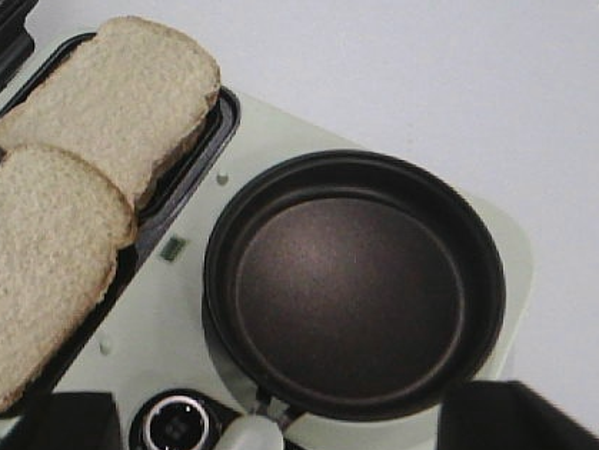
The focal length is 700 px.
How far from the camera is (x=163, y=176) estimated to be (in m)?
0.425

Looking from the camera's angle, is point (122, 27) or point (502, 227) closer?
point (502, 227)

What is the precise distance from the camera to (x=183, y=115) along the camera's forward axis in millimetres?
430

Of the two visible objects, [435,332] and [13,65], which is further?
[13,65]

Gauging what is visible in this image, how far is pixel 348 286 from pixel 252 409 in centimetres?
9.2

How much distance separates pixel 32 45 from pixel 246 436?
0.304 meters

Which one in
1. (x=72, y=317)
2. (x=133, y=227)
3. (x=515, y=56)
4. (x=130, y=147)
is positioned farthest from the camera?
(x=515, y=56)

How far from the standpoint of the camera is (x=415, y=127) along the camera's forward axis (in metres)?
0.531

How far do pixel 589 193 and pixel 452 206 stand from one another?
159 mm

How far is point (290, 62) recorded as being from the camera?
1.812 feet

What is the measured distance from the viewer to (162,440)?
13.02 inches

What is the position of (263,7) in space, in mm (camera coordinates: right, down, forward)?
(-29, -177, 579)

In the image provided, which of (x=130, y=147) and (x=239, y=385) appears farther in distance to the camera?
(x=130, y=147)

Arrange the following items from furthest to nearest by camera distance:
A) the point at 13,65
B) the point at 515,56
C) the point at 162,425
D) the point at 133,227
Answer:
the point at 515,56 > the point at 13,65 > the point at 133,227 > the point at 162,425

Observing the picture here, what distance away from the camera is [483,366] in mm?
382

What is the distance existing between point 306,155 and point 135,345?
14.7 centimetres

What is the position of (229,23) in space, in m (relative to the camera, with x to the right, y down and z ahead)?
(-0.056, -0.161, 0.569)

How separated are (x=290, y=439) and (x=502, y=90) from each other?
1.087 feet

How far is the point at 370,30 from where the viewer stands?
575mm

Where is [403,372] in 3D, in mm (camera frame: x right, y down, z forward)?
(56, 79, 380)

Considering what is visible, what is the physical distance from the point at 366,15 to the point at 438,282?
269mm

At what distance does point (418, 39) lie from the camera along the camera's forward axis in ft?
1.885

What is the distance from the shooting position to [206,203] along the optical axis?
42.0 cm
